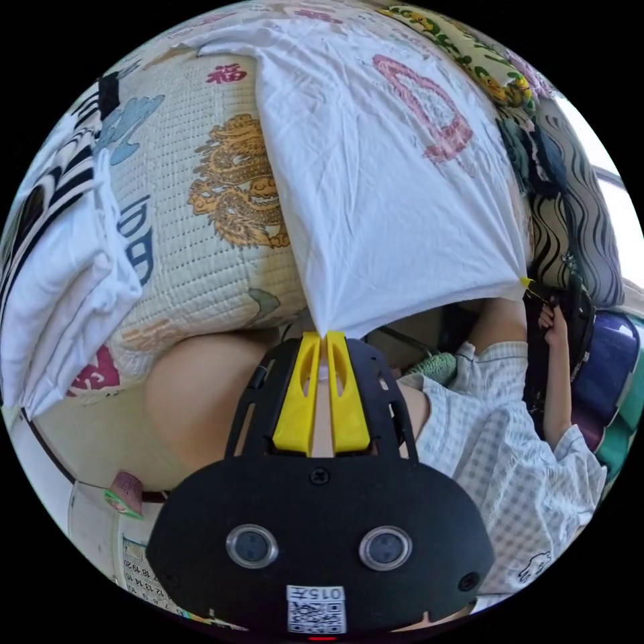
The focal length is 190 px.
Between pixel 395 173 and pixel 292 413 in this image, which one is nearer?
pixel 292 413

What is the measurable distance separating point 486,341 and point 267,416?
0.575 meters

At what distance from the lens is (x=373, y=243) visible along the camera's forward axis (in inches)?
8.68

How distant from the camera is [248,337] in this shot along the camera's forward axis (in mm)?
235

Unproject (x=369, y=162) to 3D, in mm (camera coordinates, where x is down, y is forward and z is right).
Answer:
(-218, 186, 58)

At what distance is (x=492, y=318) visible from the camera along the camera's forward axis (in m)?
0.437

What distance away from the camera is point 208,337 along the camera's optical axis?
203 millimetres

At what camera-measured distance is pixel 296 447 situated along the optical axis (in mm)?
60

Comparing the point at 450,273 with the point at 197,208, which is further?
the point at 450,273

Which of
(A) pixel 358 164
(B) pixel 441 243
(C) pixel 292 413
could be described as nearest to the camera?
(C) pixel 292 413

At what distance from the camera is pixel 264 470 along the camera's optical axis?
0.047 metres

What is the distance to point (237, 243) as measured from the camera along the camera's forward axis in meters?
0.162

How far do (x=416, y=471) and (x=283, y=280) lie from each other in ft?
0.672

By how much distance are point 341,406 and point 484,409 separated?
380 mm

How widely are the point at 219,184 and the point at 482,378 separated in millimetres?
574

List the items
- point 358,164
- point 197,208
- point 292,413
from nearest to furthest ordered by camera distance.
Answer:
point 292,413 < point 197,208 < point 358,164

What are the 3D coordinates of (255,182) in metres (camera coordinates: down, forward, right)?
(-0.157, 0.159, -0.075)

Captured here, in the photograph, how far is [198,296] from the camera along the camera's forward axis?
16.3cm

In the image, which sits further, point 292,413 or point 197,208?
point 197,208

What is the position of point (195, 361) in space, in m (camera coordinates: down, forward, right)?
(0.035, 0.175, -0.140)

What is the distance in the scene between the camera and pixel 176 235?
0.139 m
